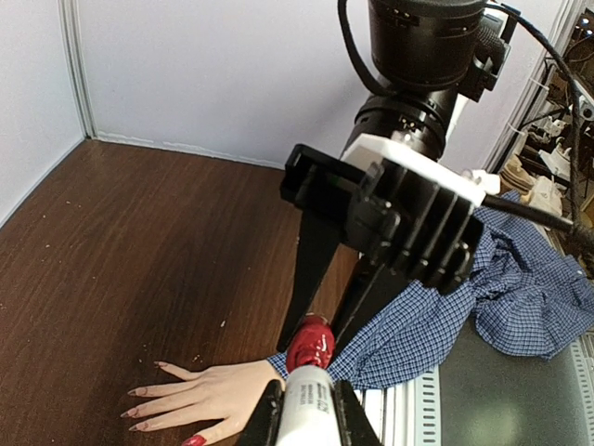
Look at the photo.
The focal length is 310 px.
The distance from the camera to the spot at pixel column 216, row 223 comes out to 20.7 inches.
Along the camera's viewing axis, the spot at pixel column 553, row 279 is 20.5 inches out.
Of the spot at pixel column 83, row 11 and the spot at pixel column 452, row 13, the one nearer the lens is the spot at pixel column 452, row 13.
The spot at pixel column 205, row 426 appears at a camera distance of 12.1 inches.
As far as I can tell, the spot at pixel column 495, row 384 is 15.1 inches from the camera.
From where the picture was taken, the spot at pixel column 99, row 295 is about 15.4 inches away.
